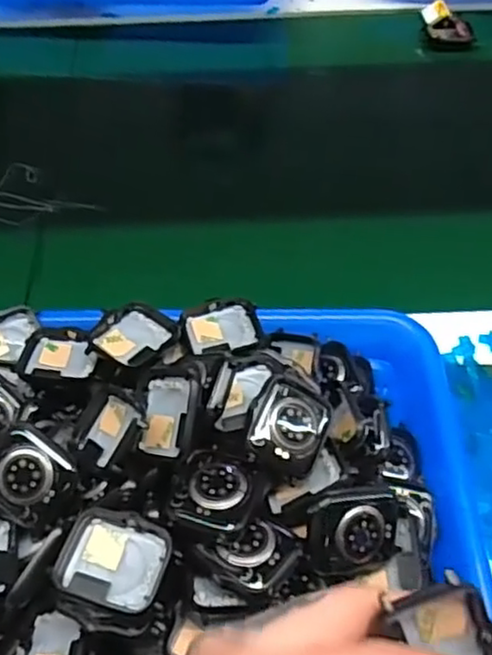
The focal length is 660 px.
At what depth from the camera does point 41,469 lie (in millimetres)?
296

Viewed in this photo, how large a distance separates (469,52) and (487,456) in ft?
1.397

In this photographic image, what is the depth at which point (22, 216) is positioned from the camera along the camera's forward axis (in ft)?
1.612

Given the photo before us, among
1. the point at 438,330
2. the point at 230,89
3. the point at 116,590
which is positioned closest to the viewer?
the point at 116,590

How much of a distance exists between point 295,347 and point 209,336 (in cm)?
5.0

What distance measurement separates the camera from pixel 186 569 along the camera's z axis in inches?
10.99

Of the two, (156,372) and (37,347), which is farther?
(37,347)

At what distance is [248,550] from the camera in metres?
0.274

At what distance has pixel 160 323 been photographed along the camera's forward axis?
0.368m

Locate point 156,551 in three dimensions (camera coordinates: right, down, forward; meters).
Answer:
(-0.037, 0.094, 0.274)

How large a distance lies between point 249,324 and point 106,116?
753mm

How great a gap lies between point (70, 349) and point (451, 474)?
8.34 inches

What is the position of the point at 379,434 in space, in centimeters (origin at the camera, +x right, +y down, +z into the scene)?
(6.7, 5.4, 33.5)

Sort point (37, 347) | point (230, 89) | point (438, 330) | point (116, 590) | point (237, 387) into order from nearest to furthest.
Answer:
1. point (116, 590)
2. point (237, 387)
3. point (37, 347)
4. point (438, 330)
5. point (230, 89)

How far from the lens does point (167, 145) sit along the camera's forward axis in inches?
41.95

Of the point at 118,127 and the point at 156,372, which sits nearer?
the point at 156,372

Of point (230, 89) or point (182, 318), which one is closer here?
point (182, 318)

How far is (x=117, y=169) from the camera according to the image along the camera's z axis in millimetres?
1069

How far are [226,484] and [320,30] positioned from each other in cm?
54.8

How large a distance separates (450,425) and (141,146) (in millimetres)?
837

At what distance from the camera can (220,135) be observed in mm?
1063

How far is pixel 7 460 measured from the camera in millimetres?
294

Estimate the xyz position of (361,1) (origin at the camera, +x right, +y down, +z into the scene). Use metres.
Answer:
(0.114, -0.325, 0.669)
